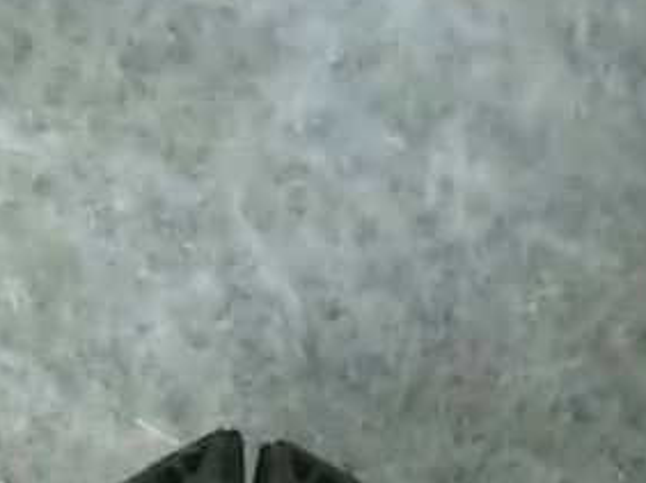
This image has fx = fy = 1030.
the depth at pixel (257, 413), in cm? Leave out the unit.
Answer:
15.0
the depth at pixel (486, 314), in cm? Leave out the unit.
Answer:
15.6
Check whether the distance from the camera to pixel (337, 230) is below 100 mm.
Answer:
Nope.
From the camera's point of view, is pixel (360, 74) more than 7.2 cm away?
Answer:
Yep.
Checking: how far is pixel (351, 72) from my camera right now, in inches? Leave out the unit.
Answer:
6.1
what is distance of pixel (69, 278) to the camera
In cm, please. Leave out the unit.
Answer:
14.7
